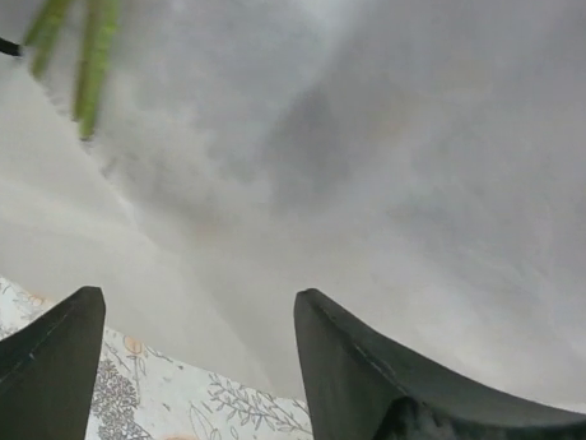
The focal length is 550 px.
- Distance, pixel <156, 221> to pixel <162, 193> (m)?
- ~0.016 m
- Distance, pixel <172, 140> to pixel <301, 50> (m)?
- ~0.070 m
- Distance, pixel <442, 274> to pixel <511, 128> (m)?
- ~0.056 m
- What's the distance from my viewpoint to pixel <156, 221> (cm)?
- ~25.7 cm
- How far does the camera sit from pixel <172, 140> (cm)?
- ~23.8 cm
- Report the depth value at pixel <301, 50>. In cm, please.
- ~20.4 cm
